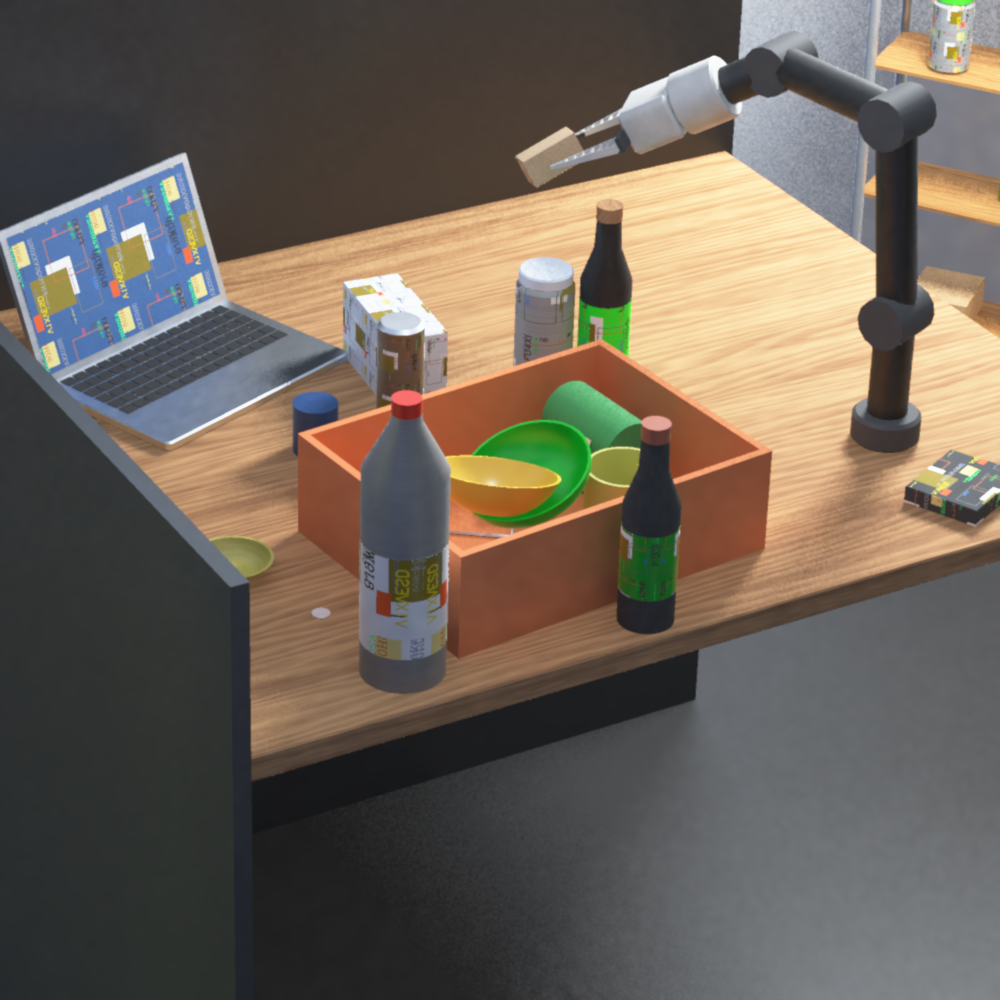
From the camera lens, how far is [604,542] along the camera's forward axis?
3.570m

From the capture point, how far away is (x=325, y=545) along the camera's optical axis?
368.3cm

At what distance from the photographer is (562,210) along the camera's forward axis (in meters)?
4.434

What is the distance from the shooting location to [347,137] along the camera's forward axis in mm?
4288

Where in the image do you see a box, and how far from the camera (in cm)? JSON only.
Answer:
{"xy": [548, 156], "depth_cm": 407.2}

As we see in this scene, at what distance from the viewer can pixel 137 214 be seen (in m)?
4.063

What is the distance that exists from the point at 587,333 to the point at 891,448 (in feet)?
1.215

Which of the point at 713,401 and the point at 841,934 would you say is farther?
the point at 841,934

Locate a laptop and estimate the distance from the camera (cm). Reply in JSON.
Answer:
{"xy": [148, 312], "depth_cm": 407.7}

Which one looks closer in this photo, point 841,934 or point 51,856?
point 51,856

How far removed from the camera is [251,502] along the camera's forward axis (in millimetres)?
3775

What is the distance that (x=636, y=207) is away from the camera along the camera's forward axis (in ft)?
14.594

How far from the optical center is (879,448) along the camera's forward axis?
390.4 cm

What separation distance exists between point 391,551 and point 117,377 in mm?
720

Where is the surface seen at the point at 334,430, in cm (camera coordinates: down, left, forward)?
(-7.4, 17.5, 368.1)

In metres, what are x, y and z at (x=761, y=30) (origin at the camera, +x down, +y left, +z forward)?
(-0.811, -0.452, 6.008)

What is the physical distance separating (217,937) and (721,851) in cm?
137.9

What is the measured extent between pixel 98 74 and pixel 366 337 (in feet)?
1.481

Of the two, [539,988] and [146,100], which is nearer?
[146,100]
